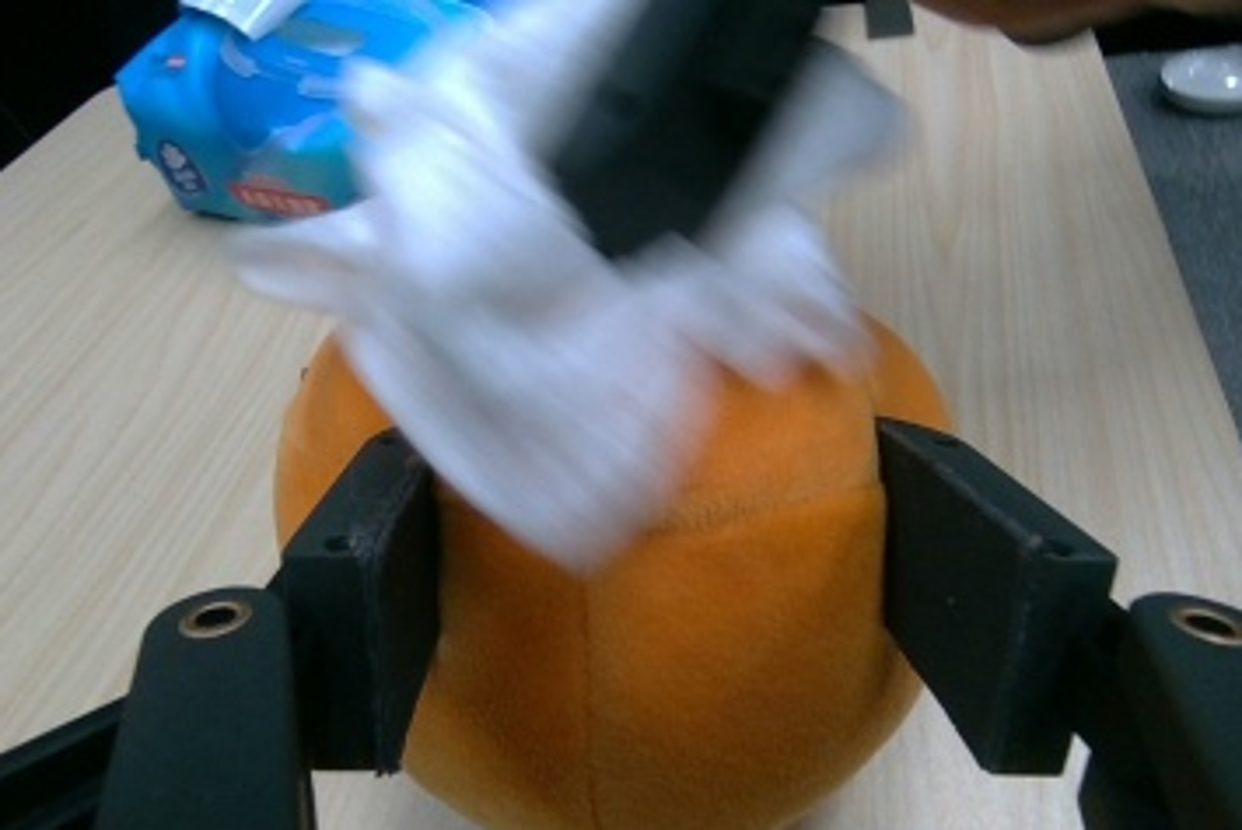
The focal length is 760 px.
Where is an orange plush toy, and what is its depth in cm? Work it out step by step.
Position in the image: (666, 691)
Opposite edges: (445, 553), (880, 599)
Apparent size = sqrt((880 - 445)^2 + (599 - 553)^2) = 437 px
Real size ≈ 5.3 cm
Depth = focal length * real size / apparent size = 760 * 5.3 / 437 = 9.2 cm
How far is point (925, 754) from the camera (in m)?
0.161
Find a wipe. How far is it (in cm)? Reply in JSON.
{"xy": [537, 351], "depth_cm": 8.1}
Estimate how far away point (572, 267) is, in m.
0.082
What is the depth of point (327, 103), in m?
0.291
